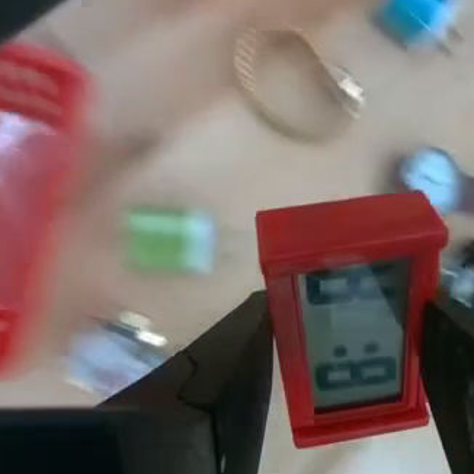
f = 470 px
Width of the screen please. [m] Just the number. 0.020
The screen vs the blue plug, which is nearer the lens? screen
